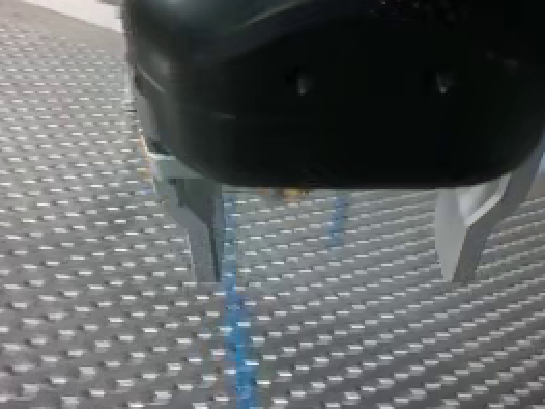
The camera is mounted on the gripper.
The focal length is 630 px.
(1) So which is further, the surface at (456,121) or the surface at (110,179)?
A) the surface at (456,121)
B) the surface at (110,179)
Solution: B
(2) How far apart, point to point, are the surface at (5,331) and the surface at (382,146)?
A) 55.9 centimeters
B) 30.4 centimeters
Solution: B
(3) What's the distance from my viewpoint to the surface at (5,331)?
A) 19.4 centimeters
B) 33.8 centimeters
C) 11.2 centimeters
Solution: B
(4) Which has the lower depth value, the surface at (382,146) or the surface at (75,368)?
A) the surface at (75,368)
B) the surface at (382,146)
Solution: B
